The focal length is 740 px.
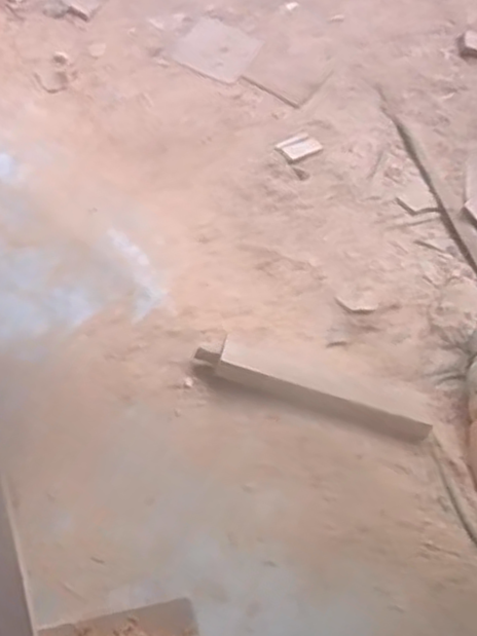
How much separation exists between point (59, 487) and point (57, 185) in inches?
17.28

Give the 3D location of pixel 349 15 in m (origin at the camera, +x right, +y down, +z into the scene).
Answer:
(0.190, -0.523, 1.297)

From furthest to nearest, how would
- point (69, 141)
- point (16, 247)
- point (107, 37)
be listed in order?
point (107, 37), point (69, 141), point (16, 247)

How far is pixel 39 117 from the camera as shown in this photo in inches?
43.71

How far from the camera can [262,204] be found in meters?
1.095

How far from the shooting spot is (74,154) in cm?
105.6

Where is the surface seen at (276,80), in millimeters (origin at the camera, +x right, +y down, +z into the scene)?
(61, -392, 1230)

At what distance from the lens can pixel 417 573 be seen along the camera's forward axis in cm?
78.8

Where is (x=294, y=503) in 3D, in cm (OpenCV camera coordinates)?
(6.0, 20.1, 80.9)

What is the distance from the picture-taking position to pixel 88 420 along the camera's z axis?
2.669 feet

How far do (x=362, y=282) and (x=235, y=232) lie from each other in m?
0.189

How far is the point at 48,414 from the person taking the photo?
0.805 metres

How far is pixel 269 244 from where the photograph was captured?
105.6cm

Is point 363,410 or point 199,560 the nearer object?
point 199,560

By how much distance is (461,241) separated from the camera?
109.7cm

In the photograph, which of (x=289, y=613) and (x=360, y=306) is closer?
(x=289, y=613)

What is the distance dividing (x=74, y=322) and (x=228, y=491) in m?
0.280

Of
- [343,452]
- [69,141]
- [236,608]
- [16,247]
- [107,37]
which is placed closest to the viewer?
[236,608]

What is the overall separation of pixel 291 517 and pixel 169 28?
2.836 feet

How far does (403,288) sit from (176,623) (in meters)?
0.578

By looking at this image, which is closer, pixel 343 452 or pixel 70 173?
pixel 343 452

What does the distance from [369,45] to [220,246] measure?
19.31 inches

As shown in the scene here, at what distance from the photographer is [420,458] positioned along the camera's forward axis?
86.5 cm
